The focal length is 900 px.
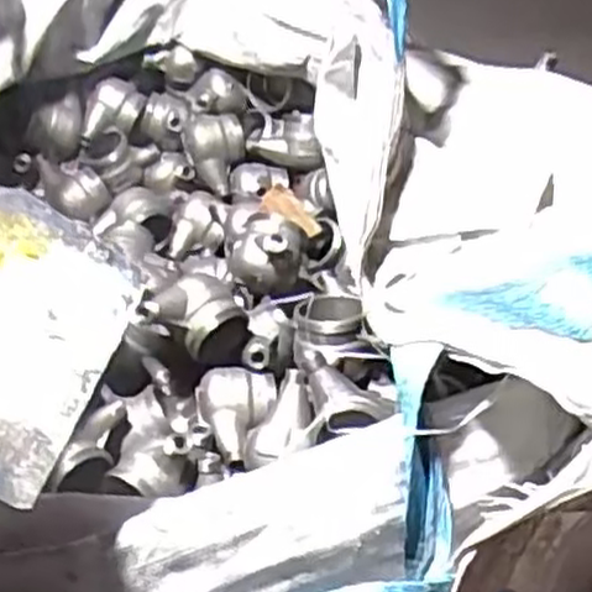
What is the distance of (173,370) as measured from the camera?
0.996 metres

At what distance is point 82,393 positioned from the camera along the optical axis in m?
0.530

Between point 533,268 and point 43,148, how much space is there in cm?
79.6

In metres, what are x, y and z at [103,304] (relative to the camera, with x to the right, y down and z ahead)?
(-0.126, 0.006, 0.584)

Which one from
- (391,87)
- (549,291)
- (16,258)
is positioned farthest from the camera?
(391,87)

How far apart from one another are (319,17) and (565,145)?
14.70 inches

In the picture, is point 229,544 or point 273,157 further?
point 273,157

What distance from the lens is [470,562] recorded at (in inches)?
20.98

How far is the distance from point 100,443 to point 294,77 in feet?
1.929

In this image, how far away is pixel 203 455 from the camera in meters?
0.860

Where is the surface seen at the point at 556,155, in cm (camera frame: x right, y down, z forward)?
(26.6, -14.3, 93.9)

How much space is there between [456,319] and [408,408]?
0.308 feet

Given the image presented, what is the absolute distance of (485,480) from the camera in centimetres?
67.0

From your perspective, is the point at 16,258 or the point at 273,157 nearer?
the point at 16,258

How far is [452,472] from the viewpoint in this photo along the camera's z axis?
664 mm

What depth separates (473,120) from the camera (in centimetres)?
106.7

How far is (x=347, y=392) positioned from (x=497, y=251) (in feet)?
0.611

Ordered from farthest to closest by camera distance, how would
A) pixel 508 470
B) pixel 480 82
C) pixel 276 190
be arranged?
1. pixel 276 190
2. pixel 480 82
3. pixel 508 470

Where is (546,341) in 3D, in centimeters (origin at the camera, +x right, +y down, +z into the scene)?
(18.9, 3.5, 68.3)

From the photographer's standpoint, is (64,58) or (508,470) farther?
(64,58)

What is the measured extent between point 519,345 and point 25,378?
0.363 meters

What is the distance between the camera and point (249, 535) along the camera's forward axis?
0.582 m

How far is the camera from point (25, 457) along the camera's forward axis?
476mm
